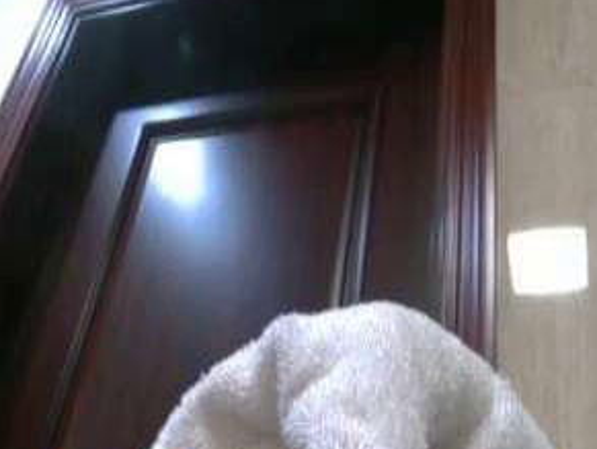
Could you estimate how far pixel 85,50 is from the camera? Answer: approximately 1210 mm
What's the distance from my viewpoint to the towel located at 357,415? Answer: approximately 197 mm
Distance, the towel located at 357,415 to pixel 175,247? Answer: approximately 853 mm
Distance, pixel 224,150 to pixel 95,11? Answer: approximately 318 mm
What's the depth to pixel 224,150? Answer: approximately 1095 mm
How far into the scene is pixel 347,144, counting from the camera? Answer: approximately 1009 mm
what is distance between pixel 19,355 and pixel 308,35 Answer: approximately 587 mm
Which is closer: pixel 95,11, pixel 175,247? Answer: pixel 175,247
